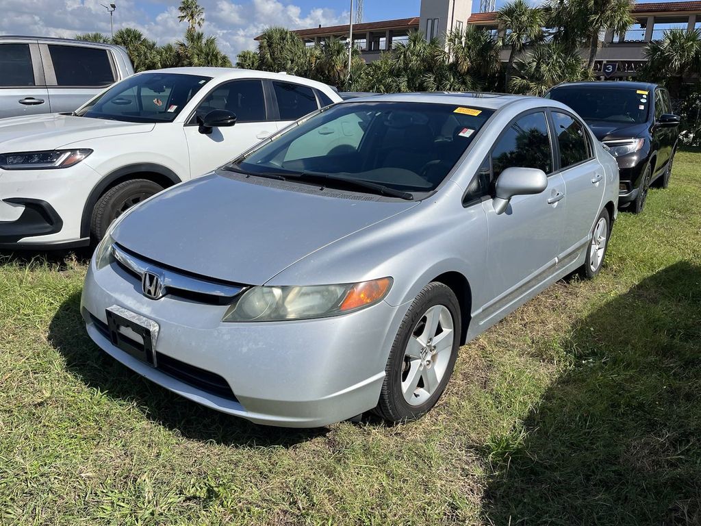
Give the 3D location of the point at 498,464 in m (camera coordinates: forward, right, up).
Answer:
(2.51, 0.66, -0.90)

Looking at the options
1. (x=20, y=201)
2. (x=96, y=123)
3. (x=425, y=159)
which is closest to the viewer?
(x=425, y=159)

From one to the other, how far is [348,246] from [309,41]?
56.9 m

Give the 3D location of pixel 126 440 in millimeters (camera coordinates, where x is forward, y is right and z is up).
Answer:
(2479, -981, -777)

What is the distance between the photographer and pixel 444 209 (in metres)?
2.77

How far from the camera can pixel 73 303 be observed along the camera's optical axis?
12.2ft

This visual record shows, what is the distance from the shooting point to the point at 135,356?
8.22 ft

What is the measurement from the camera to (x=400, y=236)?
2529mm

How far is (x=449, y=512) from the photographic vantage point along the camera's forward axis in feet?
7.34

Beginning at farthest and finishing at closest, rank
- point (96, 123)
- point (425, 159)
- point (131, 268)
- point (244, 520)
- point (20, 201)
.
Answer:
point (96, 123), point (20, 201), point (425, 159), point (131, 268), point (244, 520)

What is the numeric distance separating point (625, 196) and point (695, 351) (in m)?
3.55

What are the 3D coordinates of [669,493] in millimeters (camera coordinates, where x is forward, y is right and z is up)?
(2371, 1338, -967)

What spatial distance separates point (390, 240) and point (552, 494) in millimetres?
1265

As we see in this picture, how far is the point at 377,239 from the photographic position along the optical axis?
2469 mm

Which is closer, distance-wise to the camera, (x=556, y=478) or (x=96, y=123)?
(x=556, y=478)

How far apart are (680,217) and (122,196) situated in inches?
264

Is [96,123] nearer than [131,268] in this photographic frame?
No

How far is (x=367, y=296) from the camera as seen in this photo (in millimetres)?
2273

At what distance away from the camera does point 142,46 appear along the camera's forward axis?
39281 millimetres

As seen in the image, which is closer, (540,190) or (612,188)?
(540,190)

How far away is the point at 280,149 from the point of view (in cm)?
368

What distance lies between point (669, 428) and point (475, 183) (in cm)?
157

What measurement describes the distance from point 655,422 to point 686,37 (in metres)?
22.9
